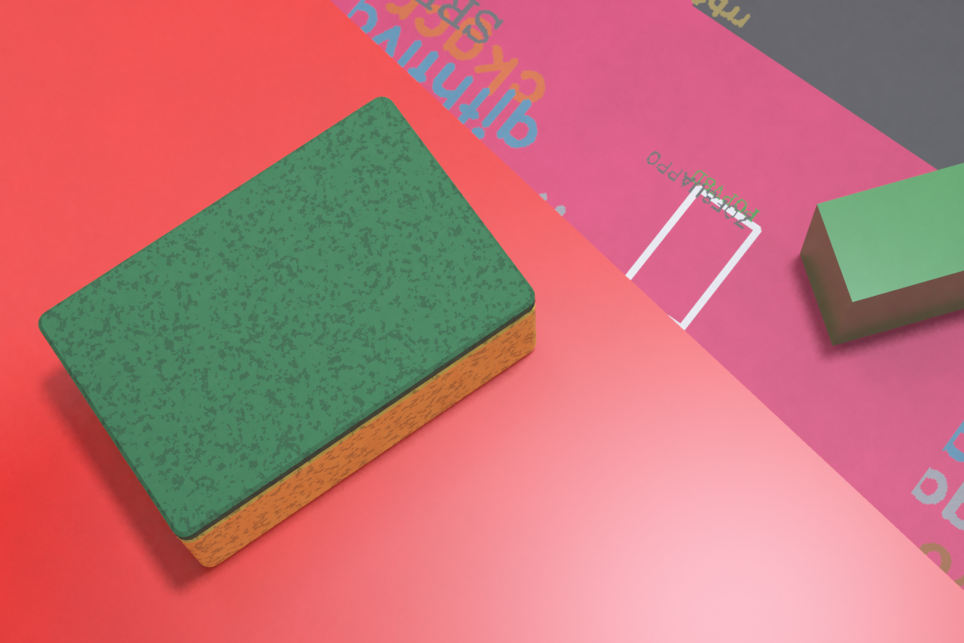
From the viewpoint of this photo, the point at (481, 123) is 548 mm away.
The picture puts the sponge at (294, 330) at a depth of 489 mm.
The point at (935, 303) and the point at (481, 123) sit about 130 mm from each other.
